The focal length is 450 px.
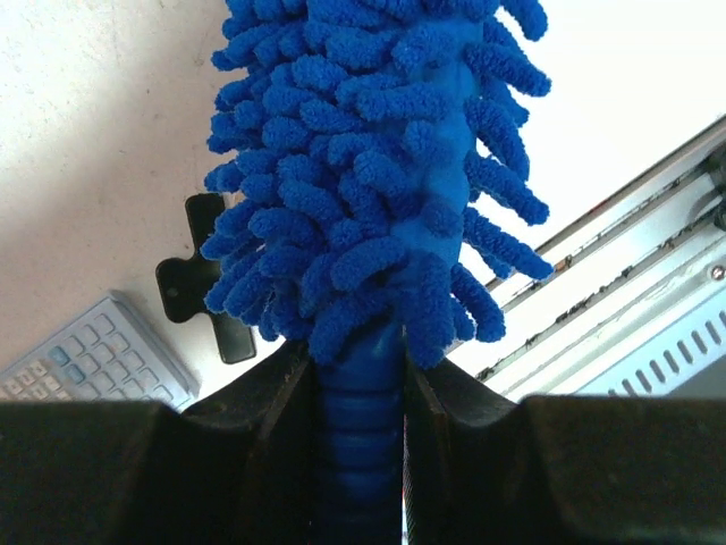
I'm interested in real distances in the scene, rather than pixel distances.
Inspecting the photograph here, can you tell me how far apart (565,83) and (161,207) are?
0.826 feet

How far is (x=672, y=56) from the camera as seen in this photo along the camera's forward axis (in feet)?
0.885

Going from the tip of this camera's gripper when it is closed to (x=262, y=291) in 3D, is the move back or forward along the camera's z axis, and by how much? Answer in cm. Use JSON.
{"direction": "back", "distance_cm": 3.5}

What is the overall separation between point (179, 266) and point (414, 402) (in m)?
0.196

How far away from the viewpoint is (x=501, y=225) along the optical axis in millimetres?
275

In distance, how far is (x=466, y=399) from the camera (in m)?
0.081

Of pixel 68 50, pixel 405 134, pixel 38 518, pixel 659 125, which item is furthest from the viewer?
pixel 659 125

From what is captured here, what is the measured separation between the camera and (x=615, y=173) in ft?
0.906

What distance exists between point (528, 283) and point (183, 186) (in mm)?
218

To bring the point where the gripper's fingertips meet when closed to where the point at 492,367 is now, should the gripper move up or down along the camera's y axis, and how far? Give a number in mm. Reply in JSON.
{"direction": "down", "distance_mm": 44}

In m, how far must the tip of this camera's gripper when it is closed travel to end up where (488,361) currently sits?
0.163

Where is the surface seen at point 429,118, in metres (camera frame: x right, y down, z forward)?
(0.015, -0.035, 0.100)

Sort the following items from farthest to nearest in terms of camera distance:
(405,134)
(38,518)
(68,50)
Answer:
(68,50) → (405,134) → (38,518)

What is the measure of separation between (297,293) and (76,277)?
21.4 cm

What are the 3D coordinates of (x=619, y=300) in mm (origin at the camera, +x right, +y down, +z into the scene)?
(166, 18, 287)

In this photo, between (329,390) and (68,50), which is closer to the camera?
(329,390)

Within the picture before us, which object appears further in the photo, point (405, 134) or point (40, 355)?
point (40, 355)

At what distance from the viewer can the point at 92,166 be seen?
0.254 metres

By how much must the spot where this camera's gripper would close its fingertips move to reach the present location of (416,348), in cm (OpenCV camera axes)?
(1.4, -0.1, -5.1)

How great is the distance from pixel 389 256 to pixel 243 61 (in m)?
0.069

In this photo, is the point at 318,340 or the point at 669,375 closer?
the point at 318,340

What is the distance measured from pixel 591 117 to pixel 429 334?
240 millimetres

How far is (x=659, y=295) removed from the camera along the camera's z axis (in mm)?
287

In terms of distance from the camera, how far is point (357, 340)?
0.105m

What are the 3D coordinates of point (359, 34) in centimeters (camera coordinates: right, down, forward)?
(-0.1, -5.6, 10.4)

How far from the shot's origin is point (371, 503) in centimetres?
10.4

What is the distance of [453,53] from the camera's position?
10.5cm
